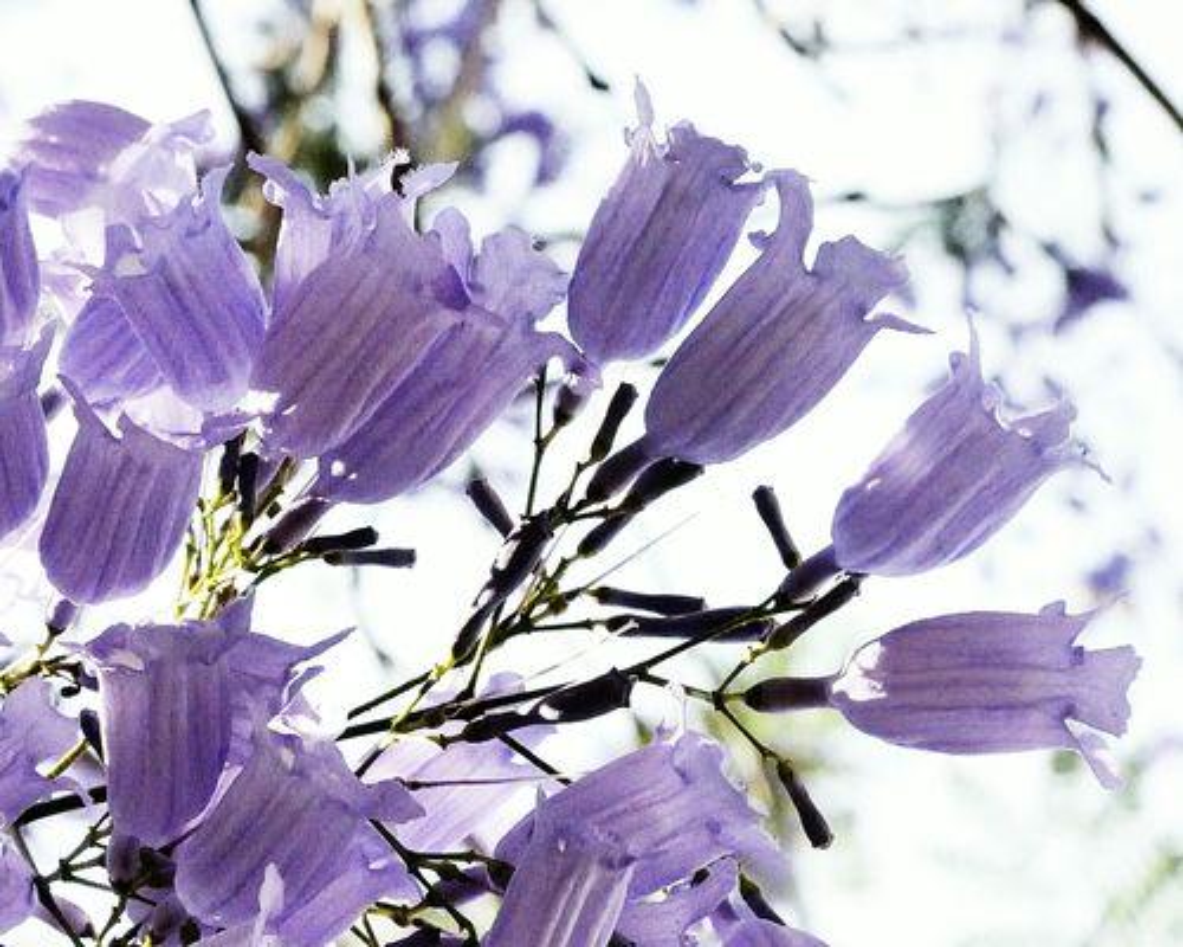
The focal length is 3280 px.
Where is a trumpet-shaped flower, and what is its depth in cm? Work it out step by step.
Pixel: (658, 240)
Edges: (597, 363), (708, 138)
Apparent size = √((708 − 597)² + (363 − 138)²) = 251 px
Real size ≈ 2.8 cm
Distance from the camera = focal length × real size ÷ apparent size = 3280 × 2.8 ÷ 251 = 36.6 cm
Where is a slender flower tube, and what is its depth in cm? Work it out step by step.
Pixel: (978, 685)
Edges: (755, 685), (1129, 685)
Apparent size = 1129 − 755 = 374 px
Real size ≈ 4.0 cm
Distance from the camera = focal length × real size ÷ apparent size = 3280 × 4.0 ÷ 374 = 35.1 cm
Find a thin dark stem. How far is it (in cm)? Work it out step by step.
Pixel: (538, 441)
Edges: (531, 514), (542, 368)
Apparent size = √((542 − 531)² + (514 − 368)²) = 146 px
Real size ≈ 1.7 cm
Distance from the camera = focal length × real size ÷ apparent size = 3280 × 1.7 ÷ 146 = 38.2 cm
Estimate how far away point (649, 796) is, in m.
0.33
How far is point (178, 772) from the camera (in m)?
0.32
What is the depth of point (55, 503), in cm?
33.5
